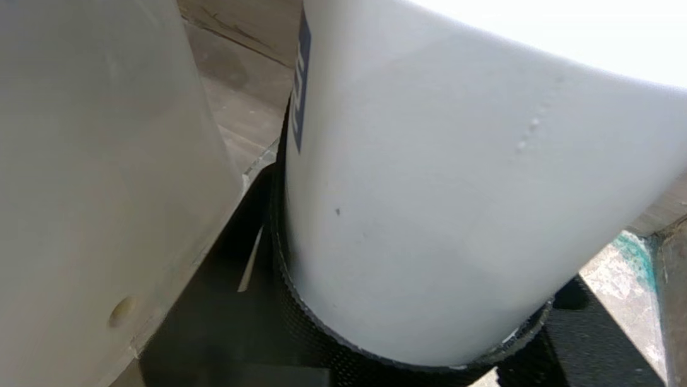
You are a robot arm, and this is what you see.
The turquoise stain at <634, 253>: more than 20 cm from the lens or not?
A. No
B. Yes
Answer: B
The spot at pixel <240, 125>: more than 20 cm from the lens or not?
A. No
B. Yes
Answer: B
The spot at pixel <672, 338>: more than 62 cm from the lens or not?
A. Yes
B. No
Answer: B
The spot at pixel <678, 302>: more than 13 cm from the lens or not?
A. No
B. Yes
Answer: B
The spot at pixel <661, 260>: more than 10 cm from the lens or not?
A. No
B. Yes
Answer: B
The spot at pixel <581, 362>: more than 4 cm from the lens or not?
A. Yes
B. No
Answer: A
